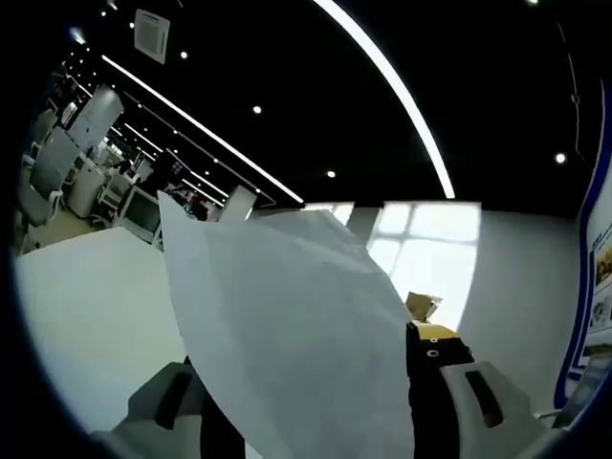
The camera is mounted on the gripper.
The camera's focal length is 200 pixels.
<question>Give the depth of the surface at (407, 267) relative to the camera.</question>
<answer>Around 259.4 cm.</answer>
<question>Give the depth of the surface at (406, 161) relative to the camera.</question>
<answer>Around 263.2 cm.</answer>
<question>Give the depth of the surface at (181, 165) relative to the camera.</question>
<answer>Around 222.5 cm.</answer>
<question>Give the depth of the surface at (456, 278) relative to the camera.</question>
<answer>Around 203.3 cm.</answer>
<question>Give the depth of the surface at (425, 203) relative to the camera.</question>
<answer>Around 285.2 cm.</answer>
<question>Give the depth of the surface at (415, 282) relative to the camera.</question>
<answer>Around 240.5 cm.</answer>
